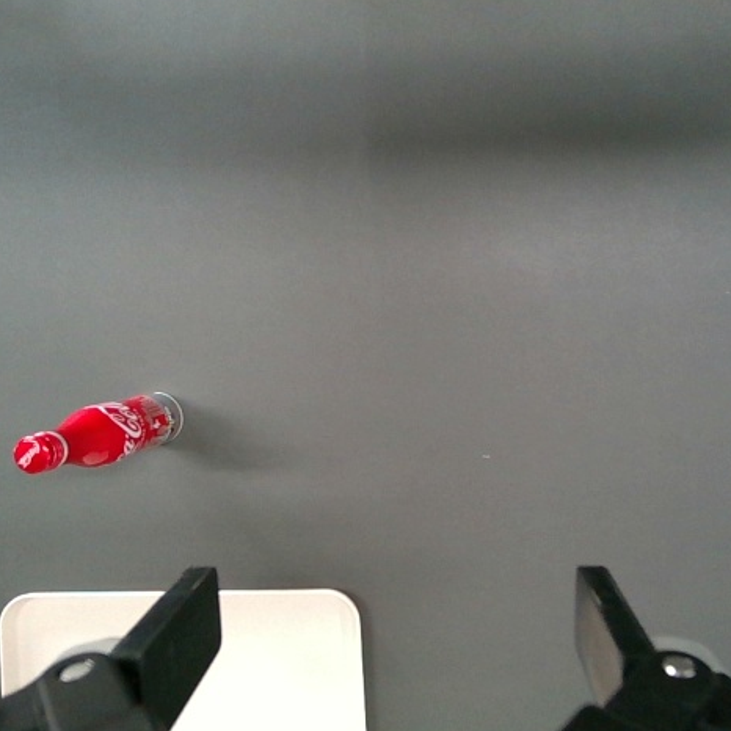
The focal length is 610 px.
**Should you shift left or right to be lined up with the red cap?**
Left.

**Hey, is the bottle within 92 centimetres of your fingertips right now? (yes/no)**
Yes.

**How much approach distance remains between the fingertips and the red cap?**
27 centimetres from the fingertips.

